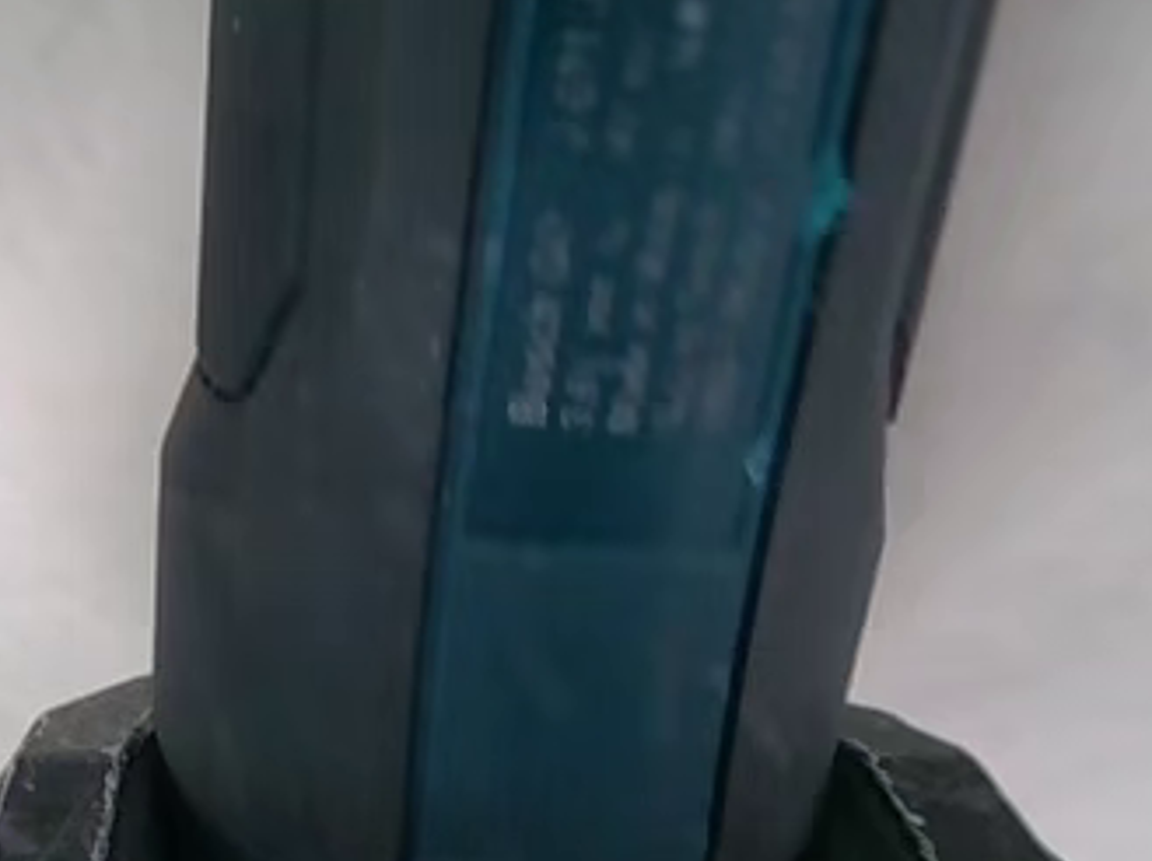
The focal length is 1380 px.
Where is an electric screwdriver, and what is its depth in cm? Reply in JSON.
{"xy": [561, 264], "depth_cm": 5.5}
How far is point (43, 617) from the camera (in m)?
0.105
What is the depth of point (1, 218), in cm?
9.1
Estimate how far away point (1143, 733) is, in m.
0.098
